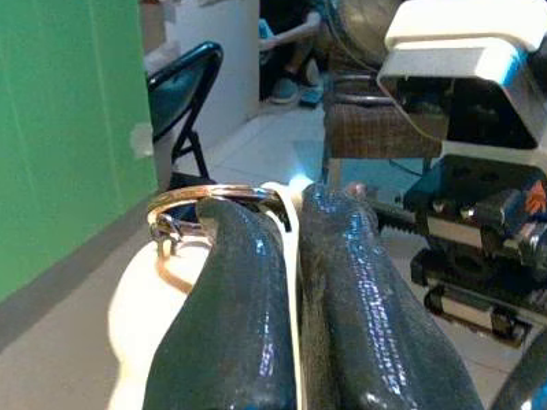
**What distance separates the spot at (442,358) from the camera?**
6.3cm

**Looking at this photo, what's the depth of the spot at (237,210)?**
9.0cm

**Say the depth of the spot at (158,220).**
12.5cm

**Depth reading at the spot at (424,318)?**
6.7cm

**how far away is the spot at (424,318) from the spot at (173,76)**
84.5cm

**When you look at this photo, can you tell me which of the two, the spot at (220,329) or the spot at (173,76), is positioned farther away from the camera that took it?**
the spot at (173,76)

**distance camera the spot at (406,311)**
6.6cm

